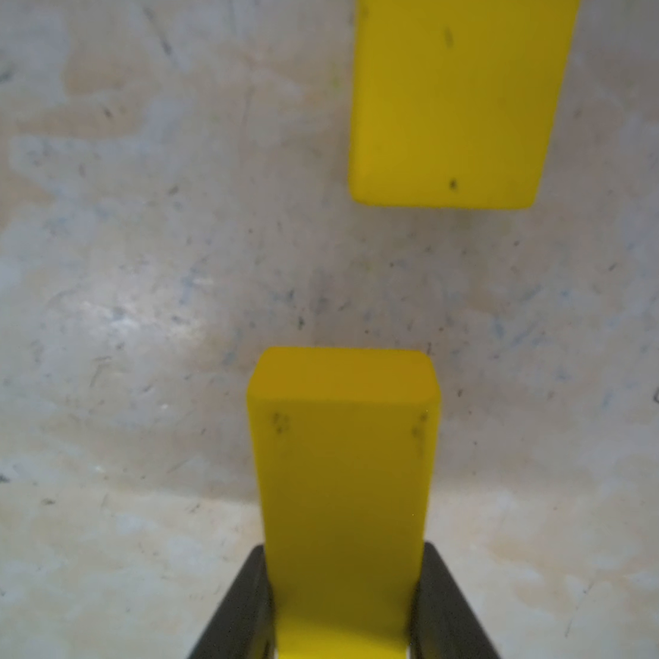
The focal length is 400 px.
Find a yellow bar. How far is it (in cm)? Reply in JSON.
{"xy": [355, 529], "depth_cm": 7.0}
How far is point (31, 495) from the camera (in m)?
0.097
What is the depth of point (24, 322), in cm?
7.9
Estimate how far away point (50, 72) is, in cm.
6.2
